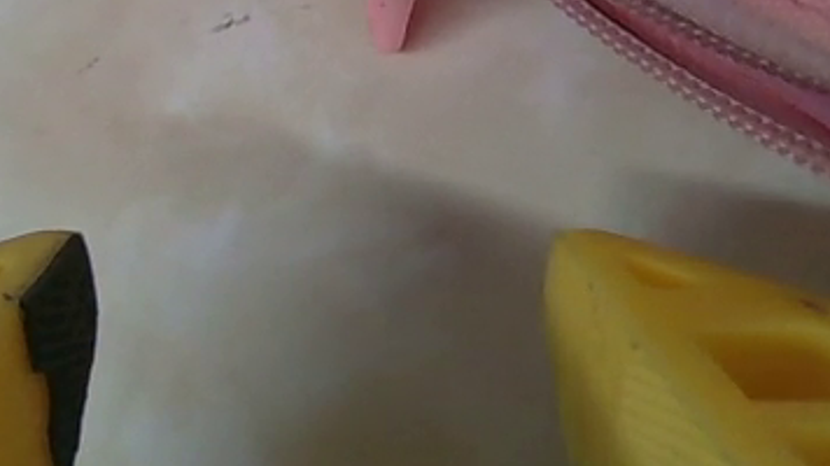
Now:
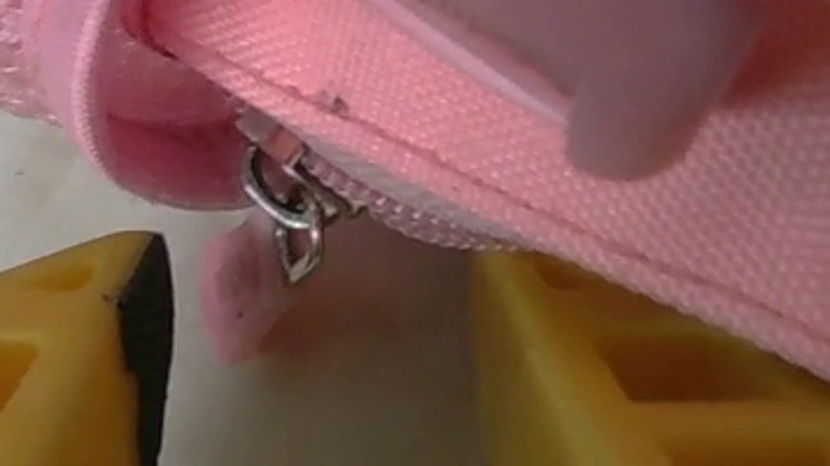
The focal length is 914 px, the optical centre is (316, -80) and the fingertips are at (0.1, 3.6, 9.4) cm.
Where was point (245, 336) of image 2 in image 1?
[391, 22]
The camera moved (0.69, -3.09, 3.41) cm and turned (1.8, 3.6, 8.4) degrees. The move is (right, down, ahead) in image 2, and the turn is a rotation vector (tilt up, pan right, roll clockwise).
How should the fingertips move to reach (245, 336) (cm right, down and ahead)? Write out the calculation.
Match in image 1: (391, 22)
Lens distortion: small
Without the rotation = (391, 22) rotated by (-1.8, -3.6, -8.4) degrees = (350, 43)
Parallax in y = 43 - 336 = -293 px
Pixels from centre = 43 - (-80) = 123 px
Depth = (focal length × move down - pixels from centre × move ahead) / parallax = (914 × (-3.09) - 123 × 3.41) / (-293) = (-2824.26 - 419.43) / (-293) = -3243.69 / (-293) = 11.1 cm
Right of the camera = (x - centre x) × depth / focal length = (245 - 316) × 11.1 / 914 = -0.9 cm
Down from the camera = (y - centre y) × depth / focal length = (336 - (-80)) × 11.1 / 914 = 5.1 cm
From the fingertips = (right, down, depth) - fingertips = (-0.9, 5.1, 11.1) - (0.1, 3.6, 9.4) = (-1.0, 1.5, 1.7) cm
Is that point where the fingertips would close? no
